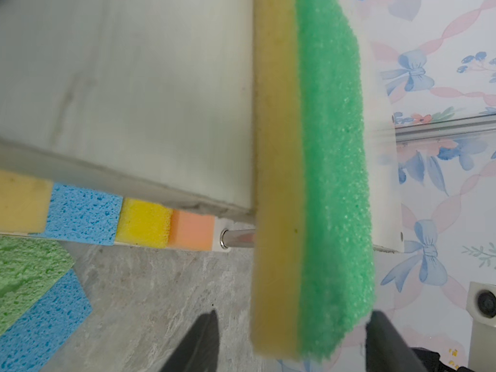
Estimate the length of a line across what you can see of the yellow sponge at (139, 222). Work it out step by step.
True size ≈ 6.3 cm
Endpoints: (118, 219), (169, 228)
Size in the image = √((169 - 118)² + (228 - 219)²) = 52 px
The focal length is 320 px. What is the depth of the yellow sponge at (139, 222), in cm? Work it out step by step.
Distance from the camera = focal length · true size / size in the image = 320 · 6.3 / 52 = 38.8 cm
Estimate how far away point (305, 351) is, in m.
0.085
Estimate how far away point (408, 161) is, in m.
0.879
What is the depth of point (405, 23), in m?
0.552
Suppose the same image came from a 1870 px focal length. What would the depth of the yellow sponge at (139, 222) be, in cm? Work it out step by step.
Distance from the camera = focal length · true size / size in the image = 1870 · 6.3 / 52 = 226.6 cm
